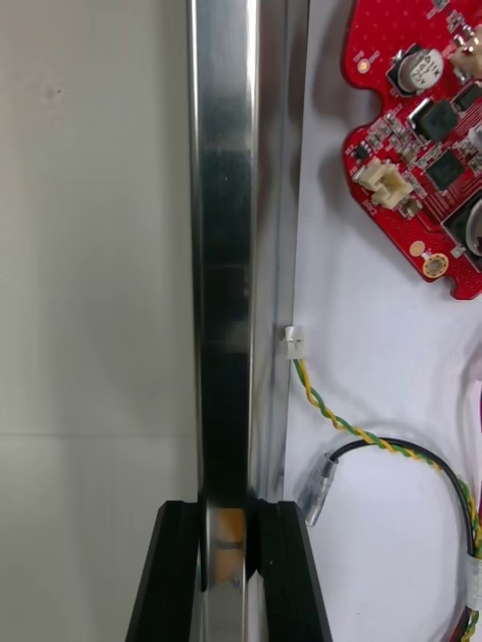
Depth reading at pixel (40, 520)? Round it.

Approximately 13 cm.

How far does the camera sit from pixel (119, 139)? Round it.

It's about 9 cm away.

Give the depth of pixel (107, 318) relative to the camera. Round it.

Looks like 10 cm.

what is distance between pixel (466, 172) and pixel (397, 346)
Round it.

Straight line: 4 cm.

